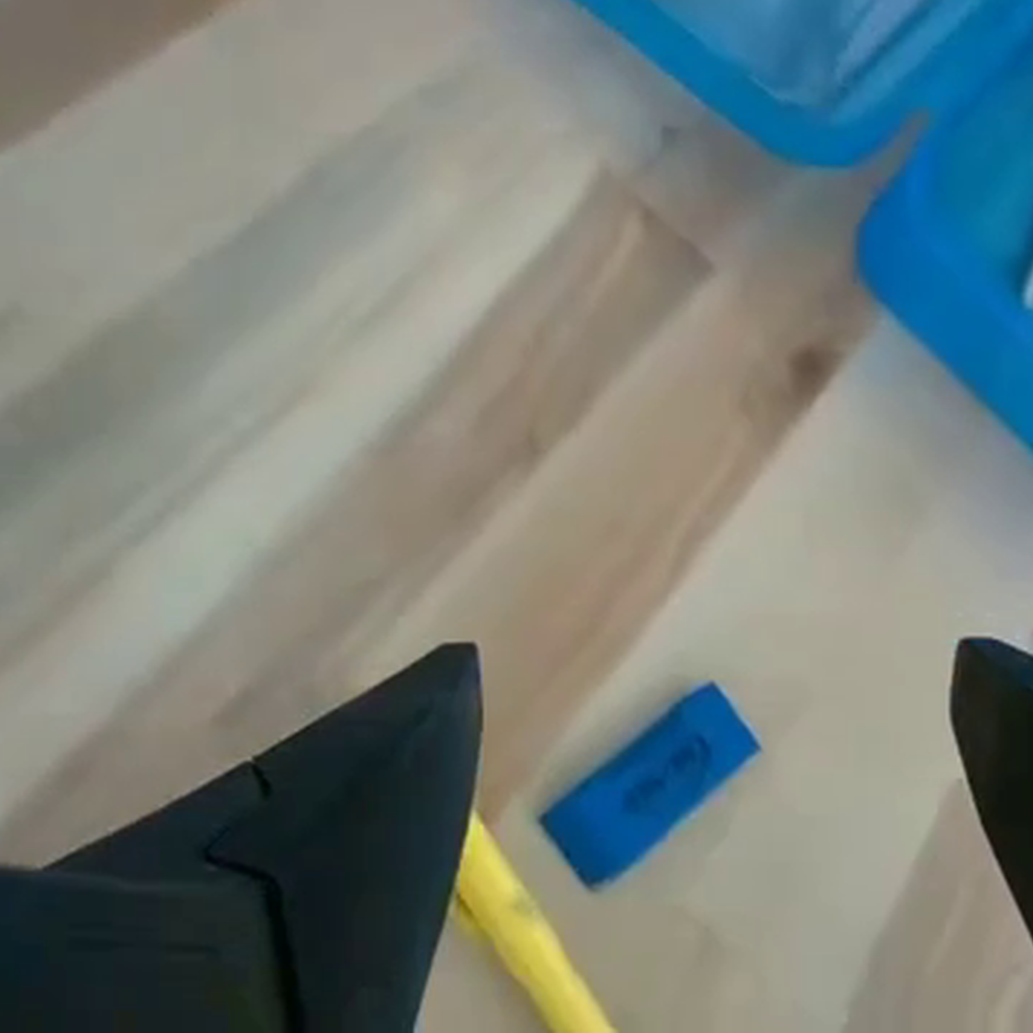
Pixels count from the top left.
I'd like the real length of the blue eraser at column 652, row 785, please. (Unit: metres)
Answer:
0.049 m
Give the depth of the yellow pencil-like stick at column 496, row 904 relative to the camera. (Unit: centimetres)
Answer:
19.1 cm
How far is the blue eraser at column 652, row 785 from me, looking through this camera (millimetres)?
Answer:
207 mm
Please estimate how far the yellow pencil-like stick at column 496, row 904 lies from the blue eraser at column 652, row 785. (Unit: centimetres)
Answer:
4.1 cm
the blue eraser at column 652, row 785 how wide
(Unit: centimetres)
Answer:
1.9 cm
